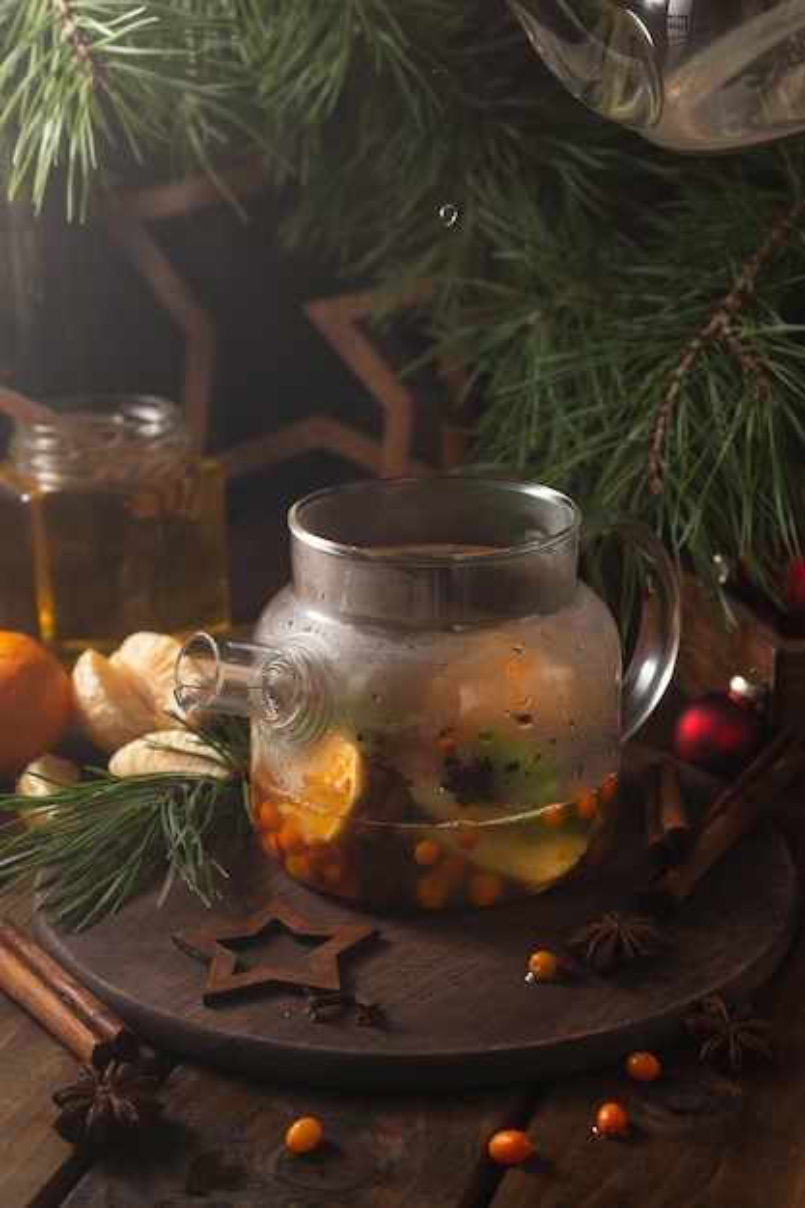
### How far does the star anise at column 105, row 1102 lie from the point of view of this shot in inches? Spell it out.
Twenty-seven inches.

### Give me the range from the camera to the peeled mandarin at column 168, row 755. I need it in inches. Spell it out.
Thirty-five inches.

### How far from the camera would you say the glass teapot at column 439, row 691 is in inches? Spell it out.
Thirty-one inches.

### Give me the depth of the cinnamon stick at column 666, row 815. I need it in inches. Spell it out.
Thirty-three inches.

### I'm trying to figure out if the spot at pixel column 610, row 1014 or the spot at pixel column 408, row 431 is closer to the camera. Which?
The spot at pixel column 610, row 1014.

